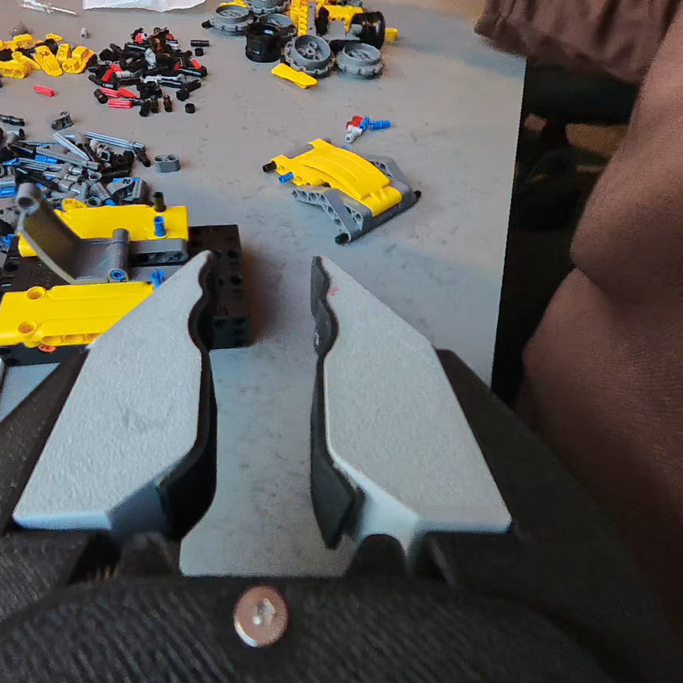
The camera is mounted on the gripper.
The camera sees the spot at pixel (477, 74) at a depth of 38.6 centimetres.
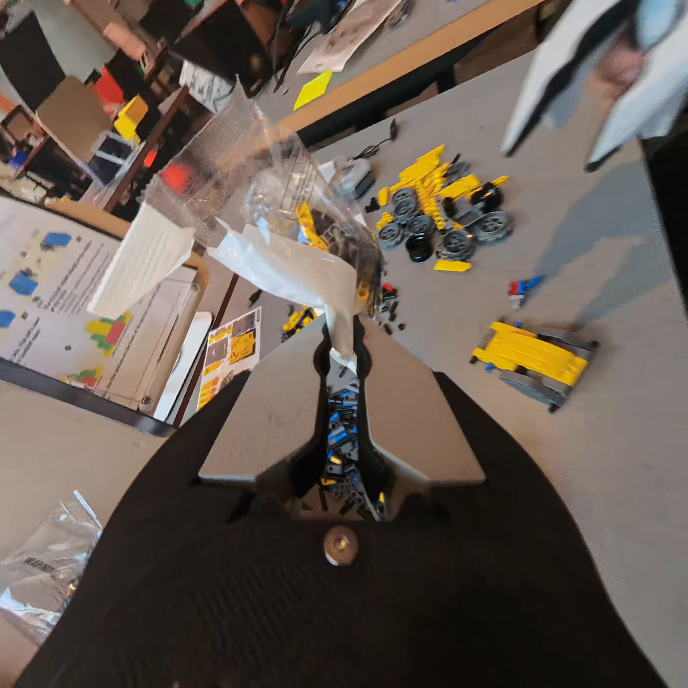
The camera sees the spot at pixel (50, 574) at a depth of 27.5 centimetres.
